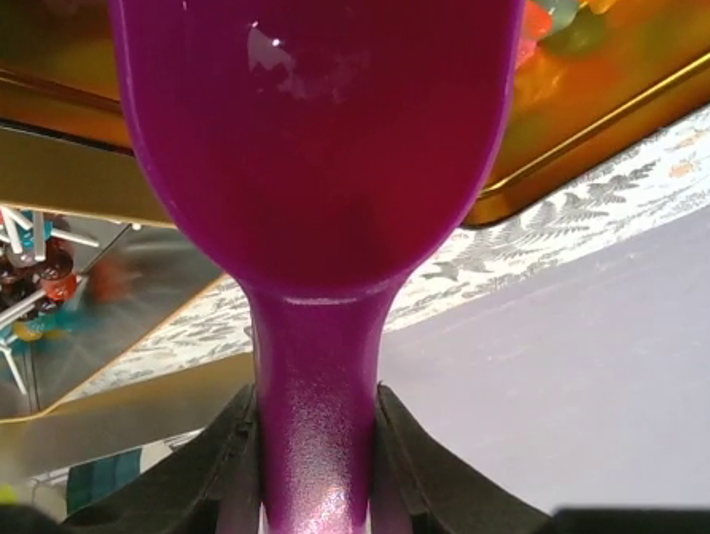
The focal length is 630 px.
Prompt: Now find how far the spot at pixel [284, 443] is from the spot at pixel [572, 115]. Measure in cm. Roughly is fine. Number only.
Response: 15

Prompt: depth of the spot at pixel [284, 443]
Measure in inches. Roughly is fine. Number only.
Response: 4

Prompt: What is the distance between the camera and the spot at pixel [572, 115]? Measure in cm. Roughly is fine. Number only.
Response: 20

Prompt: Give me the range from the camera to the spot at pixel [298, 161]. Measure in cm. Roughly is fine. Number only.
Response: 9

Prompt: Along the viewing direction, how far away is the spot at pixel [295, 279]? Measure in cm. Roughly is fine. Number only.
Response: 10

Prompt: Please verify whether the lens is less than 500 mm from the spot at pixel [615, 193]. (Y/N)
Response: Y

